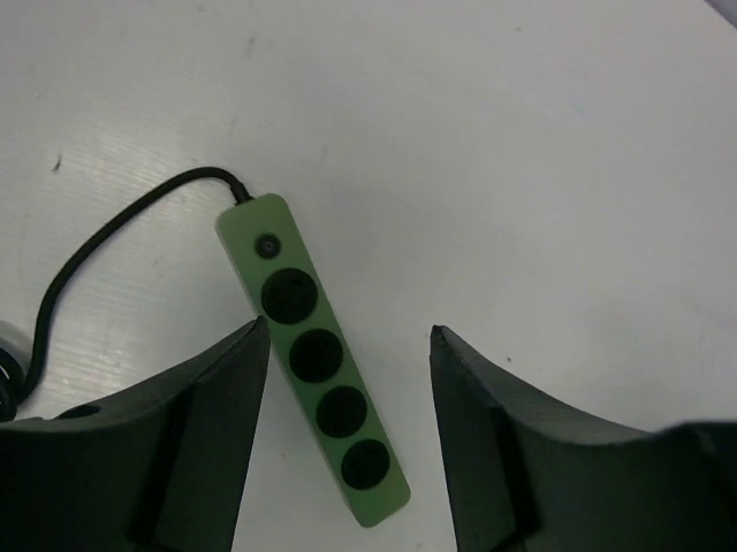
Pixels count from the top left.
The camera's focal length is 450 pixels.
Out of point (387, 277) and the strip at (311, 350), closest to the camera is the strip at (311, 350).
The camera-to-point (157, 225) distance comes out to 0.293 m.
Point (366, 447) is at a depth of 0.321 m.
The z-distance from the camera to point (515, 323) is 0.404 m.
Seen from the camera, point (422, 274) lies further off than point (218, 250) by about 0.059 m.
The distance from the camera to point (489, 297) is 0.392 m.
